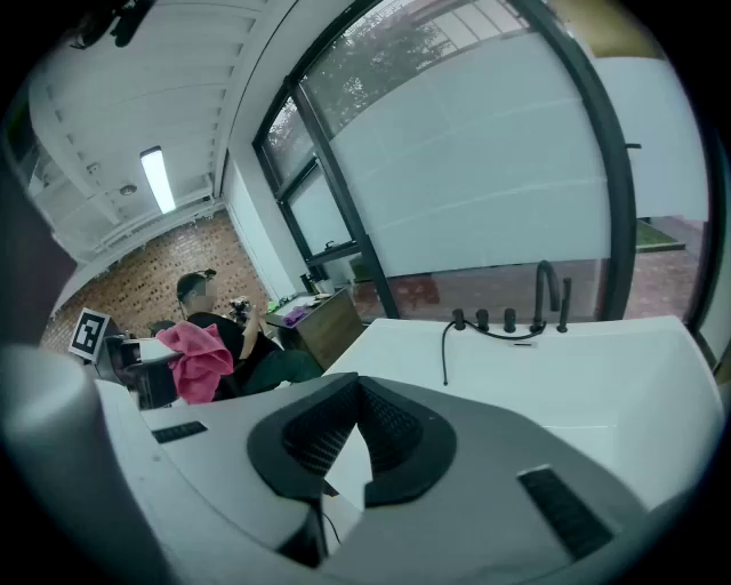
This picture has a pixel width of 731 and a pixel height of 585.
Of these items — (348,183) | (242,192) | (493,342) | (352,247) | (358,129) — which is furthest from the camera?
(242,192)

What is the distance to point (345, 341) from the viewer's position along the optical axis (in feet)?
4.034

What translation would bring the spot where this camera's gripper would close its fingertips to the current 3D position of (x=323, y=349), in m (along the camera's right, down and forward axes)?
(-0.244, 0.338, 0.984)

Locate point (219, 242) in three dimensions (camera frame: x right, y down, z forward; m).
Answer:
(-2.485, -0.825, 2.462)

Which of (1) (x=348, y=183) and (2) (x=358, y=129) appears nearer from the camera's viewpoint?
(2) (x=358, y=129)

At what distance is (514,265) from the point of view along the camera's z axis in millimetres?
795

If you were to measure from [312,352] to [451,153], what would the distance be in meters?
1.410

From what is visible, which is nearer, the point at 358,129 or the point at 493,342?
the point at 493,342

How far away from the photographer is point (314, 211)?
160.0cm

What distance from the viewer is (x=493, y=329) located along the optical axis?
0.572 metres

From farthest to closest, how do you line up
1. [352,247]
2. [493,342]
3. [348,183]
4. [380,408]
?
[352,247], [348,183], [493,342], [380,408]

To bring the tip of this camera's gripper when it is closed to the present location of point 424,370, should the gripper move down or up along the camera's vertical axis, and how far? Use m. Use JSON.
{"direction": "down", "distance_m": 0.246}

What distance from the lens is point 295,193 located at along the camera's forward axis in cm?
164.7

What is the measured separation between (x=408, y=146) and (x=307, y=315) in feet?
3.884

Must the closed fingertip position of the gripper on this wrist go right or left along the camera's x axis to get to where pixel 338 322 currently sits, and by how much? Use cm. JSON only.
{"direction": "left", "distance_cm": 15.5}

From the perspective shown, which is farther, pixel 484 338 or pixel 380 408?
pixel 484 338

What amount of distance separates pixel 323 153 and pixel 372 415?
1.531 m

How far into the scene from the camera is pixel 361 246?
136.8 cm

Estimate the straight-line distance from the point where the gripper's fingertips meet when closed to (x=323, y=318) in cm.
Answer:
103.0

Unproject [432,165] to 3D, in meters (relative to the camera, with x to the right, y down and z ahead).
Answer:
(0.398, -0.705, 0.809)

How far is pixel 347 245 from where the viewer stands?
148.4 cm

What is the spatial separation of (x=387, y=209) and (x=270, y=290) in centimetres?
260.5

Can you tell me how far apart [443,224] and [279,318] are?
131.7cm

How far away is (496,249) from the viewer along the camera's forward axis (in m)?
0.820

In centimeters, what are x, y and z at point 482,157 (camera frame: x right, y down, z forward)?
(60.7, -66.8, 63.1)

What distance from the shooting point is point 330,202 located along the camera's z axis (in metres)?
1.413

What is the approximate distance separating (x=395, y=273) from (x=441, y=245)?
1.503ft
